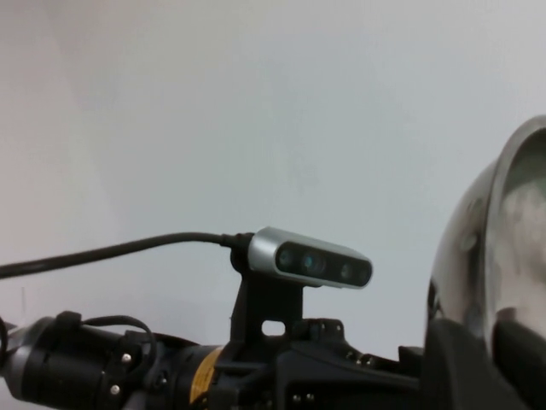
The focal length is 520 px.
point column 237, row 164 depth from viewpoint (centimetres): 71.8
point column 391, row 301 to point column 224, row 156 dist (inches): 11.7
